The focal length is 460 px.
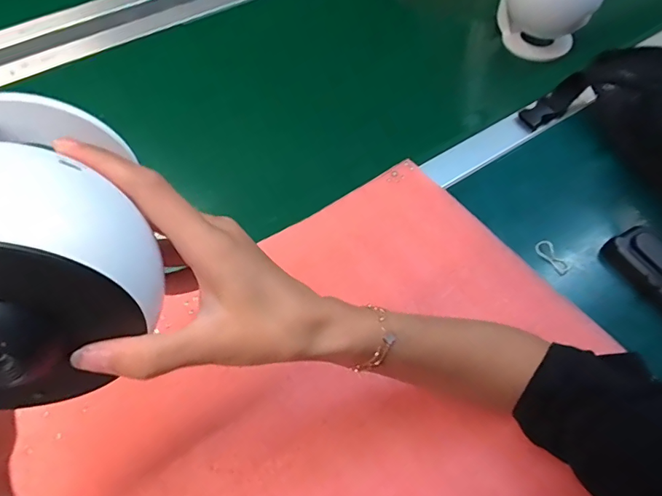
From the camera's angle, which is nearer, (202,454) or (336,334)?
(336,334)

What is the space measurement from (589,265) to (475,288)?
0.401 ft

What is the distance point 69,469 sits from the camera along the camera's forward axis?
0.356 m

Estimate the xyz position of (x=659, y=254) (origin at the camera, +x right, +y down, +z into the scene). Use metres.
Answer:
(0.305, 0.006, 0.400)

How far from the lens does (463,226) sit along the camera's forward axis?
44.0 centimetres

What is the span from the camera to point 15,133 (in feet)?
0.759

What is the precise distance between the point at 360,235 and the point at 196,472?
244mm

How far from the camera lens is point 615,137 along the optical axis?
48.1 cm

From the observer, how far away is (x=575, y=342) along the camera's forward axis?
375 mm

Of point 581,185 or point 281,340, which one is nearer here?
point 281,340

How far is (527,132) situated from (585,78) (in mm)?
95

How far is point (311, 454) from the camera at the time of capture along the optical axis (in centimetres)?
34.5

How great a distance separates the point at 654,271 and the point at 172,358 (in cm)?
41.1

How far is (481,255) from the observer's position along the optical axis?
420 mm

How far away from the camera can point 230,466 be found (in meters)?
0.347

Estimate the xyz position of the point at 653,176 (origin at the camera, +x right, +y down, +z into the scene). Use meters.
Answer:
(0.334, -0.074, 0.447)

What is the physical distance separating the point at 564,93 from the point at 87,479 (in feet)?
2.081

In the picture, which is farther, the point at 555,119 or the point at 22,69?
the point at 22,69

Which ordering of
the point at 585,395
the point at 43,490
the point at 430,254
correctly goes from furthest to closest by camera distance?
the point at 430,254 > the point at 43,490 > the point at 585,395

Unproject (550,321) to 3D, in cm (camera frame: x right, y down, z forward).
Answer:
(19.3, 6.4, 38.6)

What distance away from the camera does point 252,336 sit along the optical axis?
0.717ft

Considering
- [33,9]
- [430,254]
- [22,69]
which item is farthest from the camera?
[33,9]

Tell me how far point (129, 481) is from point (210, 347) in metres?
0.208
